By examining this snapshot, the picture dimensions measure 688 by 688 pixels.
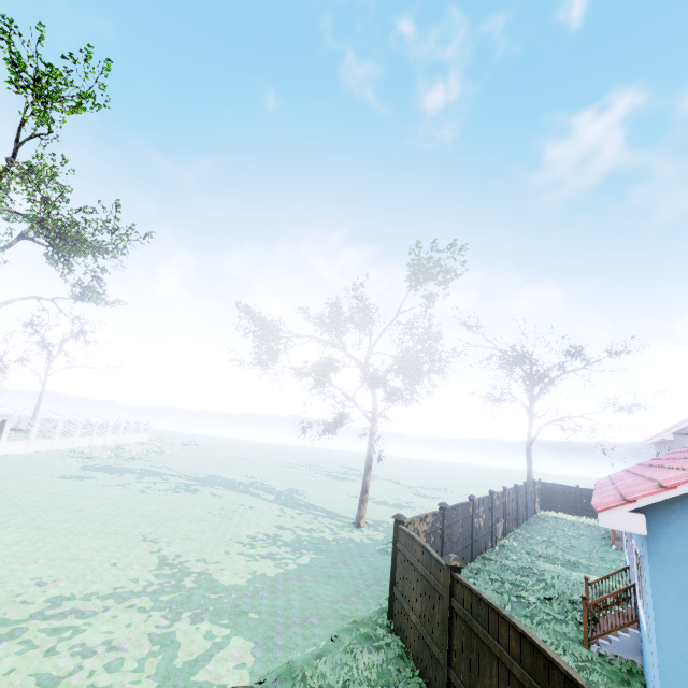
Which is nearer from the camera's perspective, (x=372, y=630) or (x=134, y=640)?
(x=134, y=640)

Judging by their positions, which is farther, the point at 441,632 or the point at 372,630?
the point at 372,630

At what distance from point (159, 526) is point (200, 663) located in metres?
8.93

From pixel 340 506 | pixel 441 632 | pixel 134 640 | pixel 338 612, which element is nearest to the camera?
pixel 441 632

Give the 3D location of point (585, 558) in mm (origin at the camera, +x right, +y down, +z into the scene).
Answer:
(11532, 10248, 16438)

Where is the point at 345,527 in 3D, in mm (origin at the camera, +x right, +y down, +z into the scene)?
(82, 9366, 17578)

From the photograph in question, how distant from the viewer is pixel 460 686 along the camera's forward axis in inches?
211

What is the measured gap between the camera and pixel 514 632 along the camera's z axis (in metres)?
4.48

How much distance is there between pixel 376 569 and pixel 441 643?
6.66m

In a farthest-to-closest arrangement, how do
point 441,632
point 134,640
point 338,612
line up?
1. point 338,612
2. point 134,640
3. point 441,632

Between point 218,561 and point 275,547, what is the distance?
2607 mm

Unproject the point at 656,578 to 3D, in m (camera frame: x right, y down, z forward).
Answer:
(4.94, 3.72, 5.44)

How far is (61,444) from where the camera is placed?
32031 mm

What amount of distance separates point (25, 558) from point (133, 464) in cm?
2061

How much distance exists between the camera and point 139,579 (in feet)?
30.9

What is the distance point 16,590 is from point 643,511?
13.4 metres

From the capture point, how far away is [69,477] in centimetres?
2067

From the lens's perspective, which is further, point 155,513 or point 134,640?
point 155,513

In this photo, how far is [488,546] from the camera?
624 inches

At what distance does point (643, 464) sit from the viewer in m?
11.5

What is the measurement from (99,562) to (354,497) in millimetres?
18995

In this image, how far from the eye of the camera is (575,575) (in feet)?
44.0

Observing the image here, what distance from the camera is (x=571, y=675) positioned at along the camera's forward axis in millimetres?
3564
